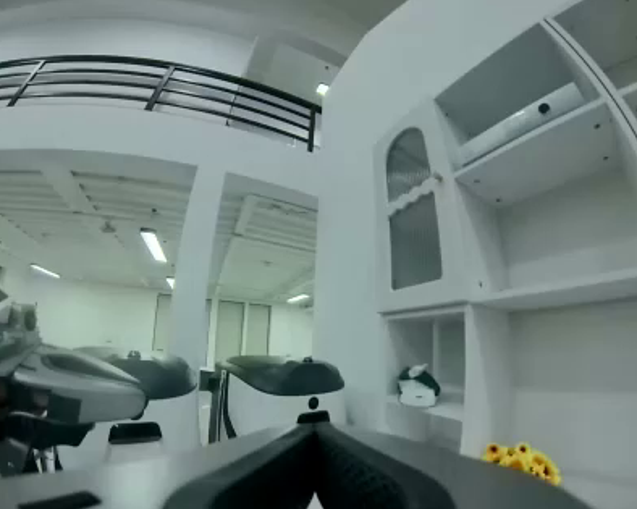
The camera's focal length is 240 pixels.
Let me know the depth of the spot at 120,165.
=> 1.60 m.
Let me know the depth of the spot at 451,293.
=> 0.51 m.
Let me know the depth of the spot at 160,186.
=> 2.33 m.
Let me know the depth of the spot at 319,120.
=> 2.69 m.
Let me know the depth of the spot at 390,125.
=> 1.31 m.
